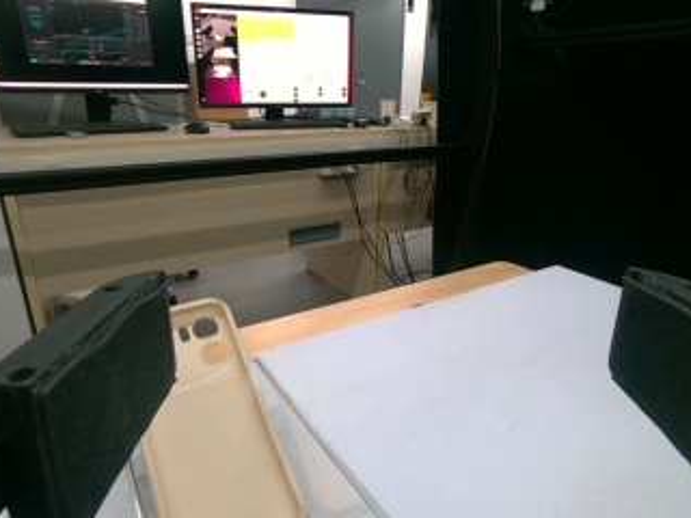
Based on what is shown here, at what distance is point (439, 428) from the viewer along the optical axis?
383mm

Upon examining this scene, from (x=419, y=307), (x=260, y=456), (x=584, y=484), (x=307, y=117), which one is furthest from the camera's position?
(x=307, y=117)

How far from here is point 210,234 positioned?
153.2cm

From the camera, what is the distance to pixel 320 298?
2082mm

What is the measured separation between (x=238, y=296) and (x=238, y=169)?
1017mm

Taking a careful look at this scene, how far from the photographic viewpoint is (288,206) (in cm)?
164.2

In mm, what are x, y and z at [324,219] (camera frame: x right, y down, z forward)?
(-77, -148, 1741)

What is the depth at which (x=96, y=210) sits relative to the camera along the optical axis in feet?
4.327

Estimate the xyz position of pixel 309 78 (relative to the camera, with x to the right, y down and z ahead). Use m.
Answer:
(-0.143, -0.722, 1.870)

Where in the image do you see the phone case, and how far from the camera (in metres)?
(210, 430), 0.302 metres

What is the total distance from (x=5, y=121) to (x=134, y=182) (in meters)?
0.975

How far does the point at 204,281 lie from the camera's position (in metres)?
2.233

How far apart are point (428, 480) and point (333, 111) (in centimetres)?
186.7

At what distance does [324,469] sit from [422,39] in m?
5.822

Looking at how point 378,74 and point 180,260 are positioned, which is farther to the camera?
point 378,74

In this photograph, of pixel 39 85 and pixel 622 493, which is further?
pixel 39 85

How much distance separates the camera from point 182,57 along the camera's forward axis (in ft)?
5.428

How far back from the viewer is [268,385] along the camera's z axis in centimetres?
43.3
